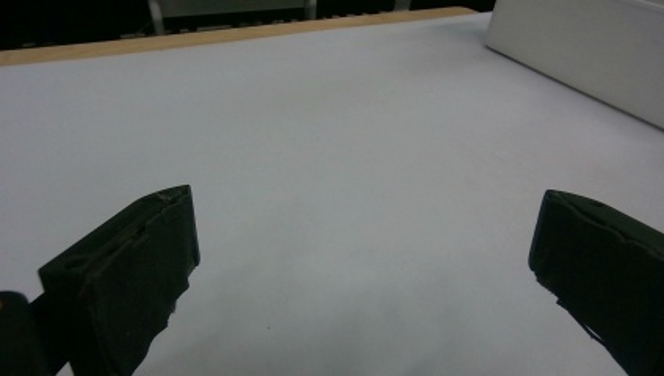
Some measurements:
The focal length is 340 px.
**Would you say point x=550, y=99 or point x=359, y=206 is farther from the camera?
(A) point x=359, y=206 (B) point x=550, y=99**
B

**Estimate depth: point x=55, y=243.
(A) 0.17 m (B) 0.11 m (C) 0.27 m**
A

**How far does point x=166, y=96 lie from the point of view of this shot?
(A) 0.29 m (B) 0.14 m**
A

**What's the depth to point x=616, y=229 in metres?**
0.07 m

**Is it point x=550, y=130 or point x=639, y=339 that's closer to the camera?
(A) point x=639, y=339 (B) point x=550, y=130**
A

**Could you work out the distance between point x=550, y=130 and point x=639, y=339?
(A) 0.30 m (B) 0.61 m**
A

